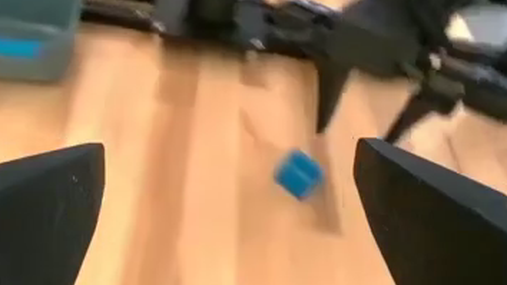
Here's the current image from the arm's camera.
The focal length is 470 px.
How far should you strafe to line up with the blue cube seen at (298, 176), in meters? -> right 0.084 meters
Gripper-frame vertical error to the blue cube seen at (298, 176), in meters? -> down 0.155 meters
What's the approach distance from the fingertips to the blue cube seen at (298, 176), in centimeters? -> 24.5 centimeters
